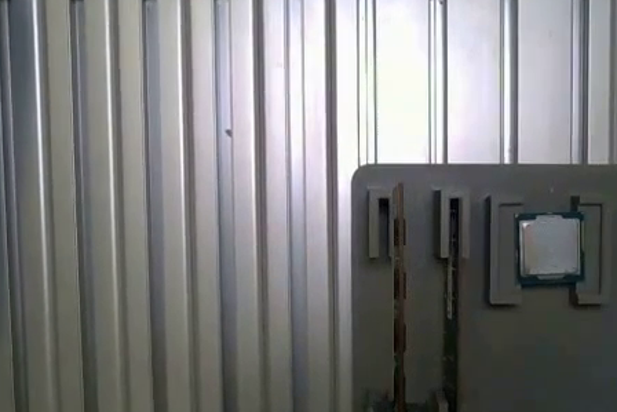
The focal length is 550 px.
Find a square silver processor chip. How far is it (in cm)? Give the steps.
Pixel: (550, 237)
Edges: (549, 214), (551, 283)
Size in the image = √((551 - 549)² + (283 - 214)²) = 69 px
Actual size ≈ 3.6 cm
Depth = focal length × actual size / size in the image = 550 × 3.6 / 69 = 28.7 cm
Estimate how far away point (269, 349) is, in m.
0.30
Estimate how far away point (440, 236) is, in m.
0.28
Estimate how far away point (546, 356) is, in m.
0.30
